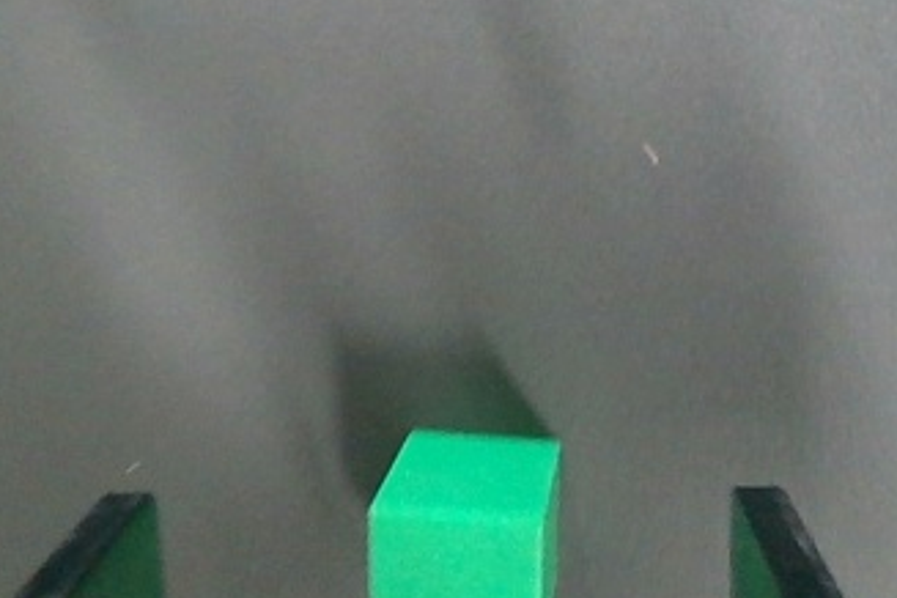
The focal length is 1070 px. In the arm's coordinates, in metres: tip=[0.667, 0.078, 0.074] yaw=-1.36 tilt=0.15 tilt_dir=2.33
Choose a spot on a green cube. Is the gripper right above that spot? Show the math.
Green cube: at (462, 522)
Spot straight below the gripper: (512, 388)
Offset right in the picture ≈ -0.006 m
Offset up in the picture ≈ -0.015 m
Picture right, in the arm's axes = (cos(yaw), sin(yaw)) = (cos(-1.36), sin(-1.36)) = (0.209, -0.978)
Picture up, in the arm's axes = (-sin(yaw), cos(yaw)) = (0.978, 0.209)
Move = offset right × picture right + offset up × picture up = -0.006 × (0.209, -0.978) + (-0.015) × (0.978, 0.209) = (-0.016, 0.003) m
New position = tip + move = (0.667, 0.078) + (-0.016, 0.003) = (0.651, 0.081) m
Distance to move = √((-0.016)² + 0.003²) = 0.016 m
Lined up (within 0.02 m)? 0.016 < 0.02, so yes
